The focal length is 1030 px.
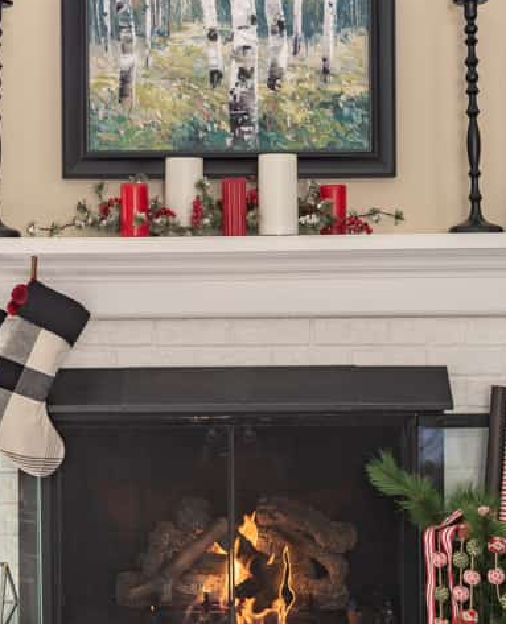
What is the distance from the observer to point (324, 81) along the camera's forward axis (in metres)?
2.52

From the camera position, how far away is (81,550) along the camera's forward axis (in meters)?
2.50

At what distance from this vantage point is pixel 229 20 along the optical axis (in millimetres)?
2507

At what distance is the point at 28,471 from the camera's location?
236cm

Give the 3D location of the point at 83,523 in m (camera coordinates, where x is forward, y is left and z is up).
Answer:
(2.49, 0.40, -0.50)

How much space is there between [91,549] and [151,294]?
0.63m

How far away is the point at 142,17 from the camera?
2.50 meters

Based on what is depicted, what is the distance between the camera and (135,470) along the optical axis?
8.19 feet

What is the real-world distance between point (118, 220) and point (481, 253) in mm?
861

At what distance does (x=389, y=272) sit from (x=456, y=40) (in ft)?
2.03

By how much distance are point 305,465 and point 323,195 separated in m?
0.65

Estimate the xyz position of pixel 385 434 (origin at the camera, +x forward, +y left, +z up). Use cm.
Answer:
(250, -32, -29)

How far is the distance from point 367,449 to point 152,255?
69 centimetres

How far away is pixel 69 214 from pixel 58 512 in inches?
28.3

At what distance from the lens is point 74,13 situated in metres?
2.49

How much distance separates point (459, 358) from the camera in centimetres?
249

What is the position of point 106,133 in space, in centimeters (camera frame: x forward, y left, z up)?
(251, 36, 44)

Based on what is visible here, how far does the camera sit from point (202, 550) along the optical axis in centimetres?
251
